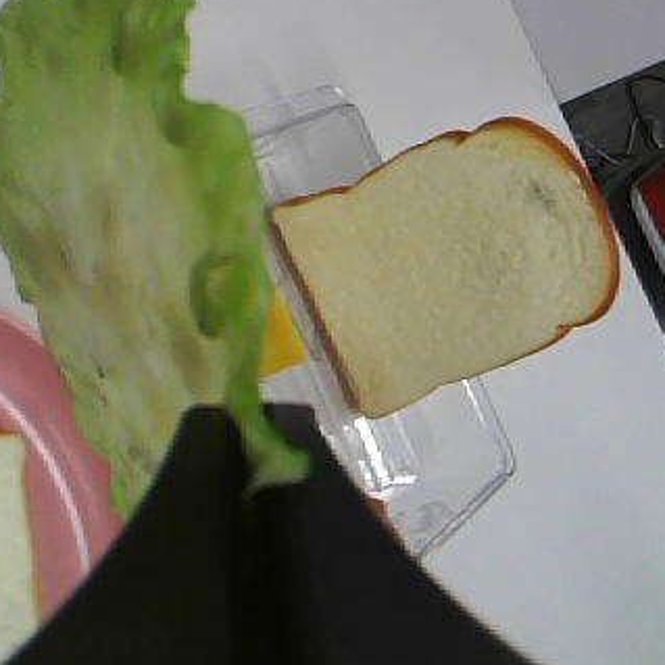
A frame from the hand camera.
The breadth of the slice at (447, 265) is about 13.4 centimetres.
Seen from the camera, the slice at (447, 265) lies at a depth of 44.8 centimetres.
